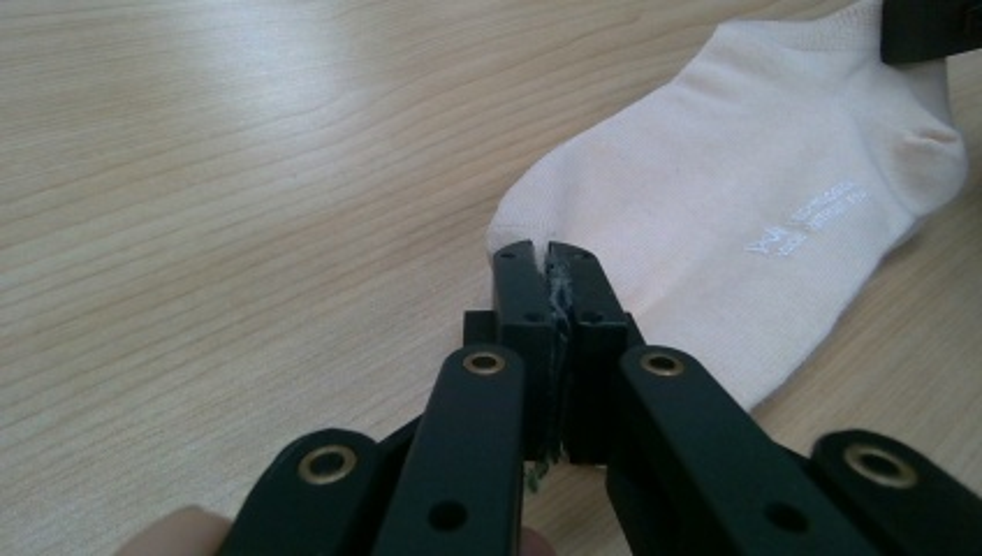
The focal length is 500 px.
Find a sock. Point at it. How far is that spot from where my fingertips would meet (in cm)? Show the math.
Where the fingertips would meet: pixel (534, 311), depth ≈ 11.4 cm
Sock: pixel (742, 186), depth ≈ 17.0 cm
Ahead = object depth − fingertip depth = 17.0 − 11.4 = 5.6 cm
Right of the fingertips ≈ 7.6 cm
Down from the fingertips ≈ -3.9 cm
Total distance = √(ahead² + right² + down²) = √(5.6² + 7.6² + (-3.9)²) = 10.2 cm
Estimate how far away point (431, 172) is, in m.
0.170
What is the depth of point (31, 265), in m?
0.130
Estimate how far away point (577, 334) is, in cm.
8.3
